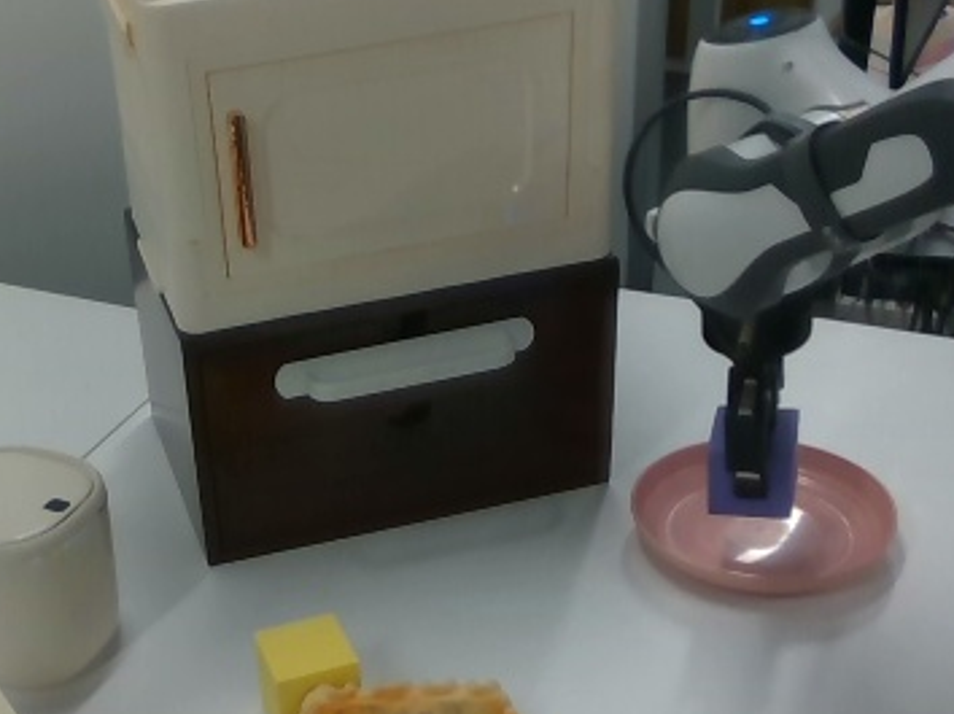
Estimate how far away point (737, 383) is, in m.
1.15
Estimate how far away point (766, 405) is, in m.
1.17
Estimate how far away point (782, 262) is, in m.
0.93
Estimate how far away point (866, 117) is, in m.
0.84
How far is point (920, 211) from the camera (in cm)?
84.4
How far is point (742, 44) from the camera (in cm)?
101.7
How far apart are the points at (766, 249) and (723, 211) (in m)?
0.03
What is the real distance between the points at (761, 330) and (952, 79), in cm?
33.6
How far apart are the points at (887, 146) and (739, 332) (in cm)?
30.6
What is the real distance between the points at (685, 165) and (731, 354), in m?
0.21
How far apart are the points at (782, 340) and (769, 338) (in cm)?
1.0
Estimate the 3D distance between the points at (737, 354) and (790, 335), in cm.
3.8
